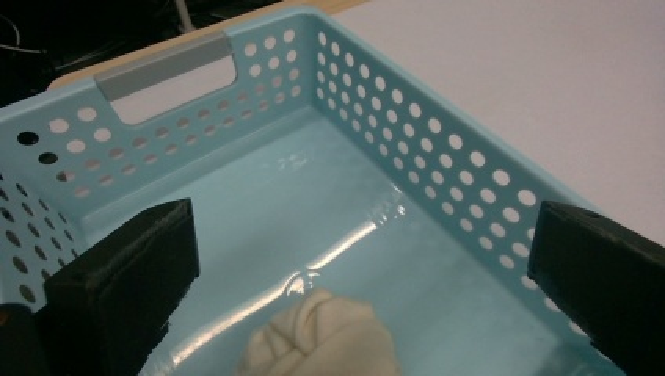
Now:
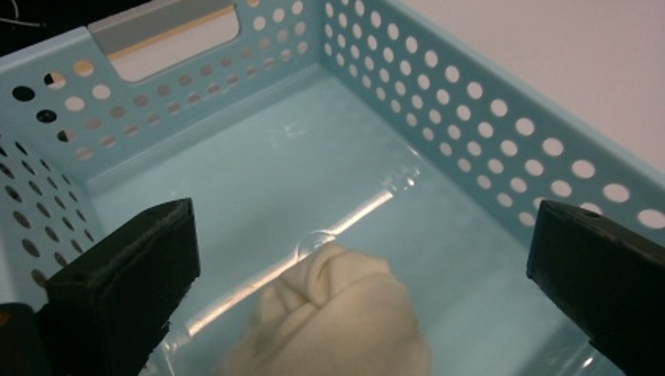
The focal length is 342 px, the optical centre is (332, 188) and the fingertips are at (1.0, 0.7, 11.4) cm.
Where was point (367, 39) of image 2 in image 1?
[357, 88]
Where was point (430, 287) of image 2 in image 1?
[412, 323]
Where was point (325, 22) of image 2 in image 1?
[317, 69]
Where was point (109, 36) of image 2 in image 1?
[112, 85]
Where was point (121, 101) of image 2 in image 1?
[121, 142]
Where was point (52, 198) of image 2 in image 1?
[49, 239]
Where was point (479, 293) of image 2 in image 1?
[460, 331]
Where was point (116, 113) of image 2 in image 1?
[115, 154]
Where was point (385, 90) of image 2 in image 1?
[373, 134]
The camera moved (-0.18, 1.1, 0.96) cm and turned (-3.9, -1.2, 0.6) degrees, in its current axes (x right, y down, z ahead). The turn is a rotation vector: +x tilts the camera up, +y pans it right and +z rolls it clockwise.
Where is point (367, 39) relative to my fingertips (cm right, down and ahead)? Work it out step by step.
Same point in image 1: (357, 88)
Lens distortion: small
With the camera's turn undone = (357, 88) rotated by (3.9, 1.2, -0.6) degrees = (364, 62)
Shift in y = 62 - 39 = 23 px
Pixels from centre = 62 - 188 = -126 px
Depth = (focal length * move down - pixels from centre * move ahead) / shift = (342 * 1.1 - (-126) * 0.96) / 23 = (376.2 - (-120.96)) / 23 = 497.16 / 23 = 21.6 cm
Right of the camera = (x - centre x) * depth / focal length = (367 - 332) * 21.6 / 342 = 2.2 cm
Down from the camera = (y - centre y) * depth / focal length = (39 - 188) * 21.6 / 342 = -9.4 cm
Offset = (right, down, depth) - fingertips = (2.2, -9.4, 21.6) - (1.0, 0.7, 11.4) = (1.2, -10.1, 10.2) cm
Would closing now pinch that exact spot? no
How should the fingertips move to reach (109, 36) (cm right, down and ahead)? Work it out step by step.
Same point in image 1: (112, 85)
Lens distortion: small
With the camera's turn undone = (112, 85) rotated by (3.9, 1.2, -0.6) degrees = (116, 63)
Shift in y = 63 - 36 = 27 px
Pixels from centre = 63 - 188 = -125 px
Depth = (focal length * move down - pixels from centre * move ahead) / shift = (342 * 1.1 - (-125) * 0.96) / 27 = (376.2 - (-120)) / 27 = 496.2 / 27 = 18.4 cm
Right of the camera ≈ -12.2 cm
Down from the camera ≈ -8.3 cm
Offset = (right, down, depth) - fingertips = (-12.2, -8.3, 18.4) - (1.0, 0.7, 11.4) = (-13.2, -9.0, 7.0) cm
Would closing now pinch that exact spot? no
